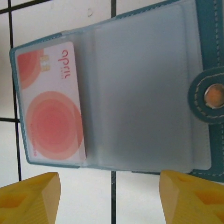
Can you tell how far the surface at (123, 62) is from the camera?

Approx. 11.8 centimetres.

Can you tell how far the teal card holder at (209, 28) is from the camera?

Approx. 10.1 centimetres.

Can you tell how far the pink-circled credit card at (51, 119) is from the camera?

Approx. 13.9 centimetres.

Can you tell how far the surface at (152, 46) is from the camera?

Approx. 11.1 centimetres.

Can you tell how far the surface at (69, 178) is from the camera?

Approx. 15.1 centimetres.

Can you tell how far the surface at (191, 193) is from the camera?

Approx. 6.8 centimetres.

